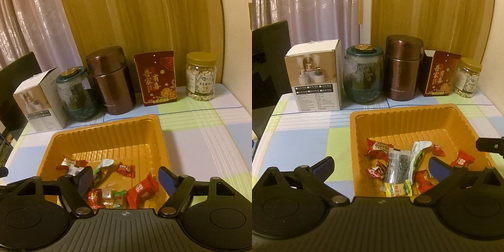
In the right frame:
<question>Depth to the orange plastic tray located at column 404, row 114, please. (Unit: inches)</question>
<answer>12.9 inches</answer>
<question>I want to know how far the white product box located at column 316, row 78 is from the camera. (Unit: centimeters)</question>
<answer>32.5 centimeters</answer>
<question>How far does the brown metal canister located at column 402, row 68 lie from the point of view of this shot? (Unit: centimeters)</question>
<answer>38.1 centimeters</answer>
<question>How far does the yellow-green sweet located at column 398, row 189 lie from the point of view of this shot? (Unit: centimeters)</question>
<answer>22.8 centimeters</answer>
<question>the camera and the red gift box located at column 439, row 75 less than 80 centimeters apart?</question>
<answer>yes</answer>
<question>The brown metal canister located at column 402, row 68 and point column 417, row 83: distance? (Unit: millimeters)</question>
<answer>83 millimeters</answer>
